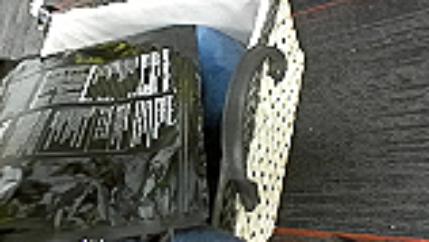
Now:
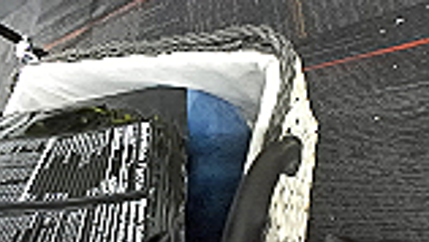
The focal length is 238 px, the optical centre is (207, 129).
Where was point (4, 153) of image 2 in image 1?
[59, 75]
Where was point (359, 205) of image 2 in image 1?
[332, 117]
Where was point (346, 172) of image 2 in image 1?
[325, 95]
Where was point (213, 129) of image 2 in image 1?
[219, 53]
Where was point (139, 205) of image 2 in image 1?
[168, 98]
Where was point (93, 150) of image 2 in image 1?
[128, 70]
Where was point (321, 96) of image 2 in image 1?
[309, 35]
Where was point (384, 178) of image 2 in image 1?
[354, 96]
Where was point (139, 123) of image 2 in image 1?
[161, 50]
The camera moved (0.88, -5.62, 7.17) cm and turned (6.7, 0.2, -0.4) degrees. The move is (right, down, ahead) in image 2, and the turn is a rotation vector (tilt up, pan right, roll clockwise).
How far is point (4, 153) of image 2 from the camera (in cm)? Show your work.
Match in image 1: (59, 75)
Lens distortion: small
Without the rotation = (59, 75) rotated by (-6.7, -0.2, 0.4) degrees = (61, 103)
Disparity in x = 61 − 4 = 57 px
Pixels from centre = 61 − 207 = -146 px
Depth = (focal length × move right − pixels from centre × move ahead) / disparity = (238 × 0.88 − (-146) × 7.17) / 57 = (209.44 − (-1046.82)) / 57 = 1256.26 / 57 = 22.0 cm
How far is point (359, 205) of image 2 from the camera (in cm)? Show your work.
Match in image 1: (332, 117)
Lens distortion: small
Without the rotation = (332, 117) rotated by (-6.7, -0.2, 0.4) degrees = (331, 146)
Disparity in y = 146 − 205 = -59 px
Pixels from centre = 146 − 129 = 17 px
Depth = (focal length × move down − pixels from centre × move ahead) / disparity = (238 × (-5.62) − 17 × 7.17) / (-59) = (-1337.56 − 121.89) / (-59) = -1459.45 / (-59) = 24.7 cm
